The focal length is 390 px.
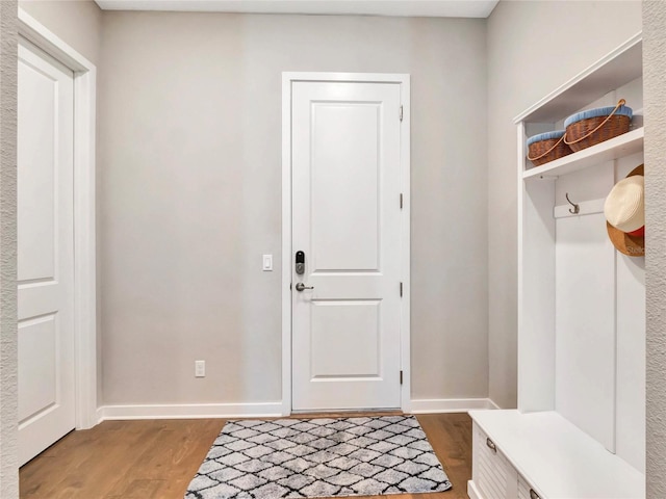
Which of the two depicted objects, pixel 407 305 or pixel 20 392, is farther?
pixel 407 305

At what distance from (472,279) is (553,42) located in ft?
5.00

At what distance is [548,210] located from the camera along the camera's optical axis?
181 cm

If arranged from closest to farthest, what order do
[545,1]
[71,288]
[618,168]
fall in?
1. [618,168]
2. [545,1]
3. [71,288]

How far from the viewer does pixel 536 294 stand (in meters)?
1.81

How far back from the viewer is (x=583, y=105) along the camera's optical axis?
169cm

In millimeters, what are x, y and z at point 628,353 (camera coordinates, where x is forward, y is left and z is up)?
(1438, -1083, -384)

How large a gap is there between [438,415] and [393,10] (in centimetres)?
284

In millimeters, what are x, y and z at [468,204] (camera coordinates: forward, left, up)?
(2818, -977, 326)

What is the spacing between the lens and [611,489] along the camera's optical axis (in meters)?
1.27

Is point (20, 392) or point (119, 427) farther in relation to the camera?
point (119, 427)

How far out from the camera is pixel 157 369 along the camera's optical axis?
2742 millimetres

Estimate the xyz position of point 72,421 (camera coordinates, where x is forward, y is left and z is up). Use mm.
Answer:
(2516, 1674, -1106)

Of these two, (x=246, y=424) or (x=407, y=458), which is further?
(x=246, y=424)

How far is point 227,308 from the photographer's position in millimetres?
2766

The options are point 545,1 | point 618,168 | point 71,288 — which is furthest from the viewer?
point 71,288

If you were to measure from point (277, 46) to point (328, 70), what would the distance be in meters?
0.39

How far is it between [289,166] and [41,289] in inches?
66.0

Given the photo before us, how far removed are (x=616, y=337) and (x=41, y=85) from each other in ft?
10.3

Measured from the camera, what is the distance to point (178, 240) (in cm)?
275

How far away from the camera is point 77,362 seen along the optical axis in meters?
2.51

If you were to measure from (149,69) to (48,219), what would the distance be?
1218 millimetres

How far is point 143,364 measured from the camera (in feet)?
8.98
